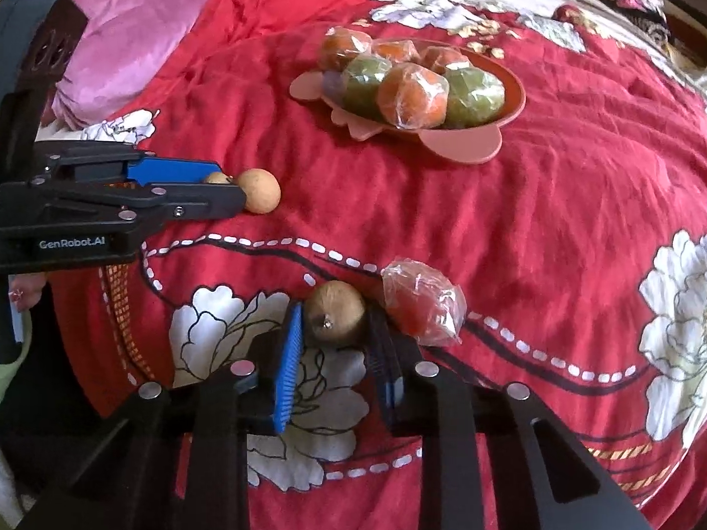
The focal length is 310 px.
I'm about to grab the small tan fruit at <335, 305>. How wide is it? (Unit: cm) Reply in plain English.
Approximately 2.3 centimetres.
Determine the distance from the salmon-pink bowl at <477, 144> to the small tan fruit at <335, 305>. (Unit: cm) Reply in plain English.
11.1 centimetres
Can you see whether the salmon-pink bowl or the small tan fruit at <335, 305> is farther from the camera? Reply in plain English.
The salmon-pink bowl, by depth.
